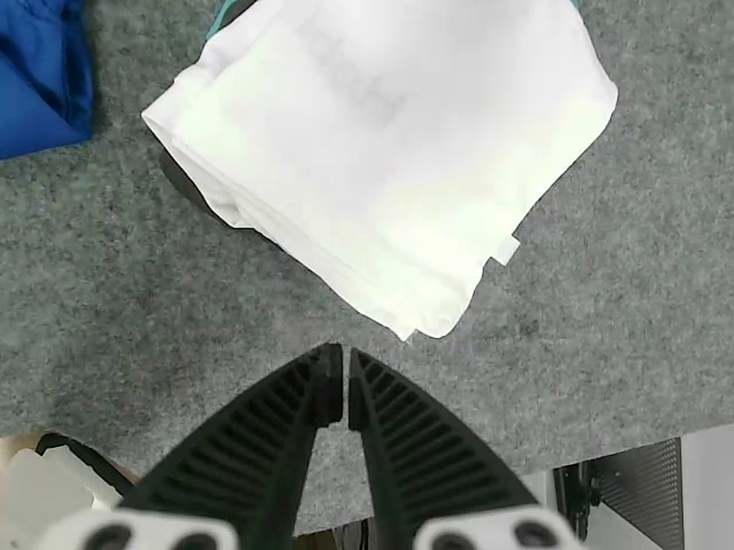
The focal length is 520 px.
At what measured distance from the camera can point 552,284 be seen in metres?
0.318

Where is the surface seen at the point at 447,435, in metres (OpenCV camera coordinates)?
(0.013, 0.031, 0.100)

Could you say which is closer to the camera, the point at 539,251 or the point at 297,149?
the point at 297,149

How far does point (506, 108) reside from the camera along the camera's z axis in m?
0.215

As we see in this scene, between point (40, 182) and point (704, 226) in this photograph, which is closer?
point (40, 182)

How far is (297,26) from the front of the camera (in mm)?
194

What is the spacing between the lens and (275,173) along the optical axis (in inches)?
7.69

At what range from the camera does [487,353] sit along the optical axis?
1.036 feet

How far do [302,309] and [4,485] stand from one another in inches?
6.39

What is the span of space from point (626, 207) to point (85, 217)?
30.1cm

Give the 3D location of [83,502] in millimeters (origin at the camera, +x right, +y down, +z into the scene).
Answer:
(-143, 110, 251)

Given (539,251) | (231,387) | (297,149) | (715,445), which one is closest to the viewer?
(297,149)

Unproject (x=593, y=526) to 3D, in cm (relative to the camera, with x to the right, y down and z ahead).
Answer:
(51.5, 60.3, 124.5)

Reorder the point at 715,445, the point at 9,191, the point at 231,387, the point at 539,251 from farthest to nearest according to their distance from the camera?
the point at 715,445, the point at 539,251, the point at 231,387, the point at 9,191

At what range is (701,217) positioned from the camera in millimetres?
338

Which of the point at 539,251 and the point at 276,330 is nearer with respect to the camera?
the point at 276,330

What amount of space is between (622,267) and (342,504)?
0.742ft

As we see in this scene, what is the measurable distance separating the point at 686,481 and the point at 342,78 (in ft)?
3.573

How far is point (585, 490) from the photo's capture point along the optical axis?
122.6cm

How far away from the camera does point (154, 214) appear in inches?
9.79

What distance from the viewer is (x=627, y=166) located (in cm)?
31.5

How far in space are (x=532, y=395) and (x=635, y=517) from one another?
1003 millimetres

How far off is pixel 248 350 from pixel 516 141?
6.64 inches
